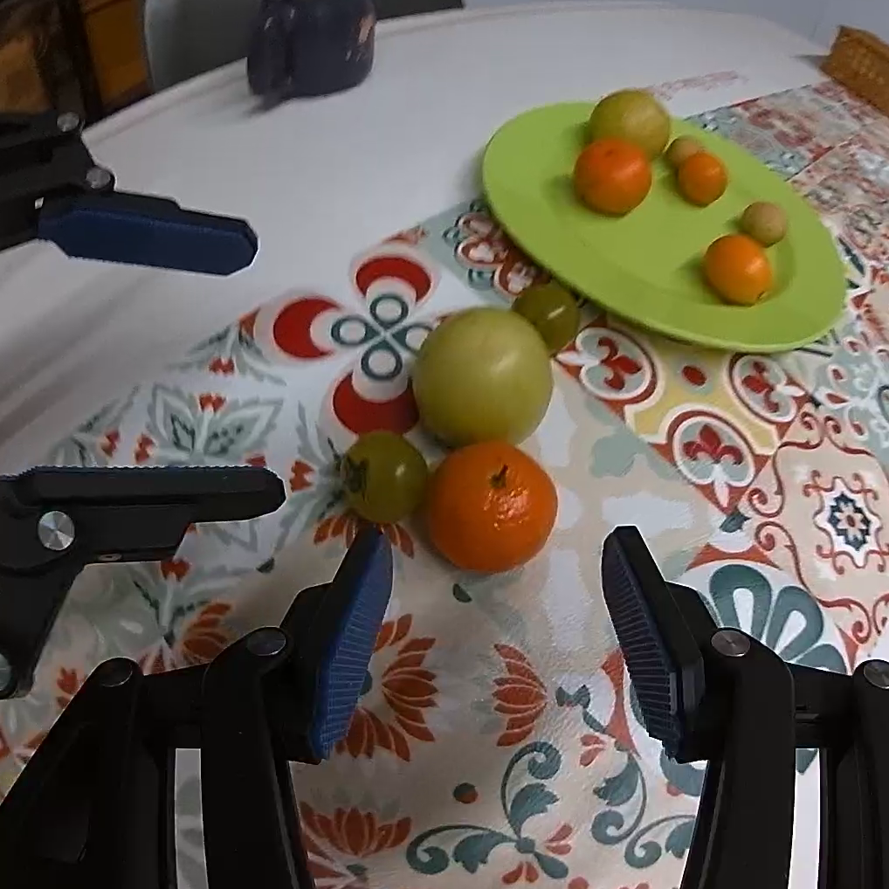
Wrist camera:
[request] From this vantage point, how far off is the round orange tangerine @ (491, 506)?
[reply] It's 14.8 centimeters away.
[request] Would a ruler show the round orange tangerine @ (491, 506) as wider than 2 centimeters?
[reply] yes
